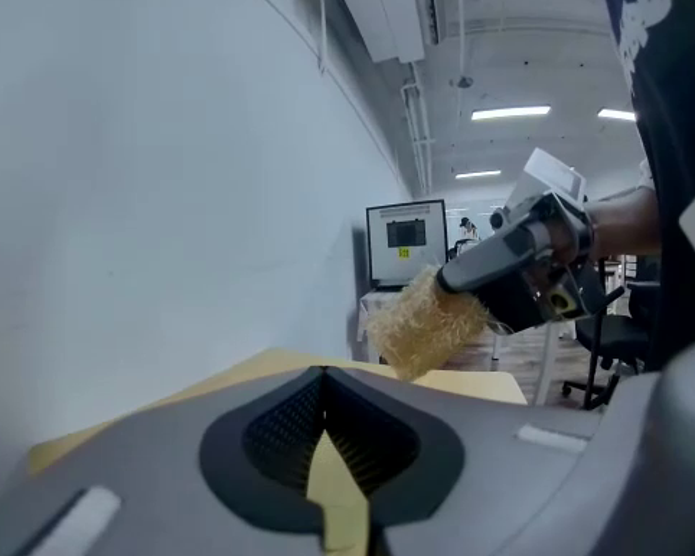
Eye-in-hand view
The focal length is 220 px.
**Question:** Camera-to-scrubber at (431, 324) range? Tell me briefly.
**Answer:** Its depth is about 16.6 centimetres.

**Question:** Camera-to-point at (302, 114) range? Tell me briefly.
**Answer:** Its depth is about 76.5 centimetres.

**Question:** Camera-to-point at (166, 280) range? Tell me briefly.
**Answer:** Its depth is about 33.8 centimetres.

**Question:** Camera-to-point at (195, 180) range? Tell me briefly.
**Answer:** Its depth is about 38.0 centimetres.

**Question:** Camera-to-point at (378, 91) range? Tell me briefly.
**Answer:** Its depth is about 251.4 centimetres.

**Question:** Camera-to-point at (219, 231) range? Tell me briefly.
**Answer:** Its depth is about 45.6 centimetres.

